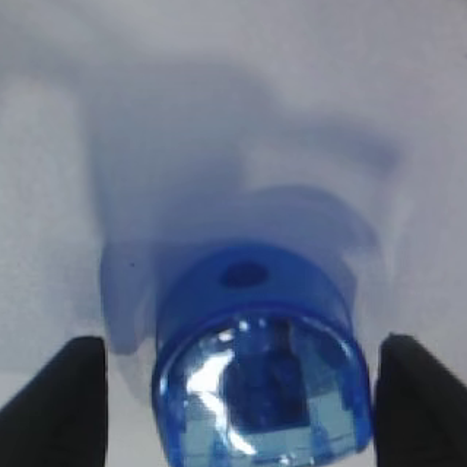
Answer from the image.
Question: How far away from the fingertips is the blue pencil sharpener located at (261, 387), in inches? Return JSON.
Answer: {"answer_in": 0.3}

